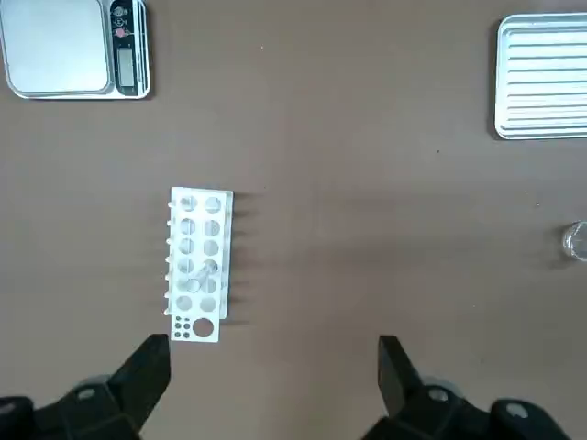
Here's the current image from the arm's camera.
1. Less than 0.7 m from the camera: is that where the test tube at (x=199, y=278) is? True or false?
true
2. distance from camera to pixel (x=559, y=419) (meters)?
0.687 m
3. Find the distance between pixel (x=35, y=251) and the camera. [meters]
0.584 m
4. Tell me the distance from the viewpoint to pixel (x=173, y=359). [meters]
0.624 m
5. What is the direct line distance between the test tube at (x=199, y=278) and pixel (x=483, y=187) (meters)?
0.497 m
